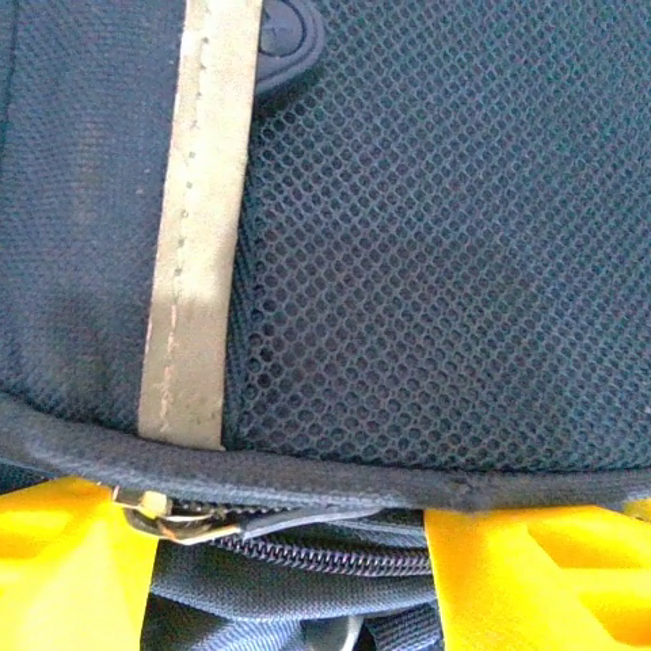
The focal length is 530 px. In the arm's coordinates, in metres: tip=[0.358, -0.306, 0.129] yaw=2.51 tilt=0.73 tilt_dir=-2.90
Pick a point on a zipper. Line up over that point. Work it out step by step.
Zipper: pixel (274, 547)
Spot straight below the gripper: (291, 488)
Offset right in the picture ≈ -0.008 m
Offset up in the picture ≈ -0.006 m
Picture right, in the arm's axes = (cos(yaw), sin(yaw)) = (cos(2.51), sin(2.51)) = (-0.807, 0.590)
Picture up, in the arm's axes = (-sin(yaw), cos(yaw)) = (-0.590, -0.807)
Move = offset right * picture right + offset up * picture up = -0.008 * (-0.807, 0.590) + (-0.006) * (-0.590, -0.807) = (0.010, 0.000) m
Target = tip + move = (0.358, -0.306) + (0.010, 0.000) = (0.368, -0.306) m
Length of the move = sqrt(0.010^2 + 0.000^2) = 0.010 m
Lined up to begin with (within 0.02 m)? 0.010 < 0.02, so yes
